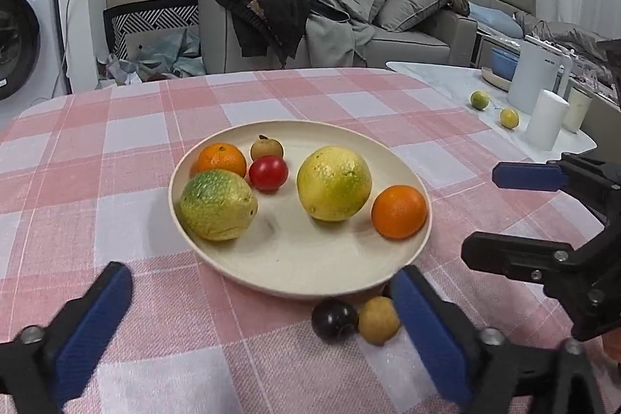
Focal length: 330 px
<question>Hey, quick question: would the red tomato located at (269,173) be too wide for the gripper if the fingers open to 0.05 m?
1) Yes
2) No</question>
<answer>2</answer>
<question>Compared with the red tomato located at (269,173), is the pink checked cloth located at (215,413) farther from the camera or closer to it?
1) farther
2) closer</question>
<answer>2</answer>
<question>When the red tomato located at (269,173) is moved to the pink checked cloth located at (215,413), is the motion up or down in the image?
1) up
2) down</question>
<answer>2</answer>
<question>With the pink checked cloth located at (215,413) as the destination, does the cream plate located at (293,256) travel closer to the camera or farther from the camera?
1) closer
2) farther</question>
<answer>1</answer>
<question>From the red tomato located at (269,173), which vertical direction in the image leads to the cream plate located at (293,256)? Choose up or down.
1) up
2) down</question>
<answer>2</answer>
